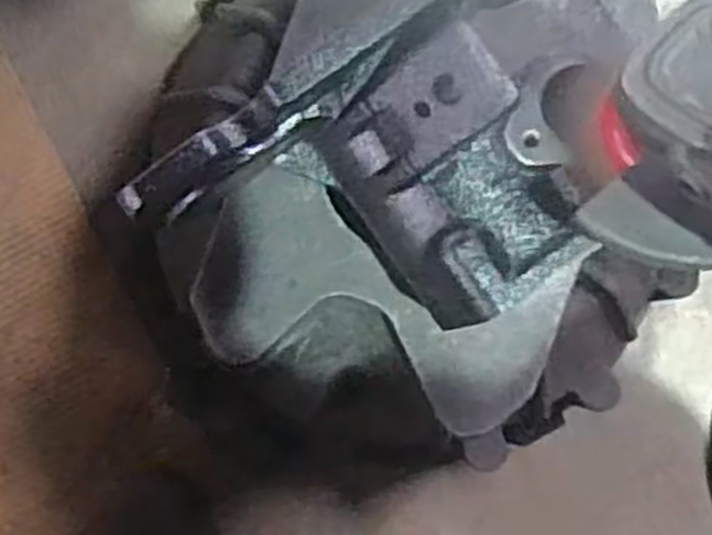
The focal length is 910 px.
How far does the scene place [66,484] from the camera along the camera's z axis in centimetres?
63.3

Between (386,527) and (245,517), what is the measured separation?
0.322 feet

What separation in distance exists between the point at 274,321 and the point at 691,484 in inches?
13.54

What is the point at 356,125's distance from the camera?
0.389 meters

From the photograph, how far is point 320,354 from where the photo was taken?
1.644ft

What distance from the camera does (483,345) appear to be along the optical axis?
1.567 ft

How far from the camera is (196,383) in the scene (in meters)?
0.636

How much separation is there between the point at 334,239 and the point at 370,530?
26.3 cm

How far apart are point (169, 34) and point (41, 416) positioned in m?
0.298

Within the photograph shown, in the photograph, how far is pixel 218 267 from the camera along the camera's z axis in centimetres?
47.1

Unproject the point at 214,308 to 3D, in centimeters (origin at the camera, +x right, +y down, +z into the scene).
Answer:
(-7.5, 2.1, 47.0)

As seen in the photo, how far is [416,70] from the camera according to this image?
36.0 centimetres

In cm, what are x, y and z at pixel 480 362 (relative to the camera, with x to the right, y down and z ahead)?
(5.9, 4.7, 47.7)

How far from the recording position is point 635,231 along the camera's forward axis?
35.0 cm

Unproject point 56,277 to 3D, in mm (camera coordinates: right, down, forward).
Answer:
(-221, 7, 642)

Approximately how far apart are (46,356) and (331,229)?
28.3 centimetres

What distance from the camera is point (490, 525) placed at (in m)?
0.656
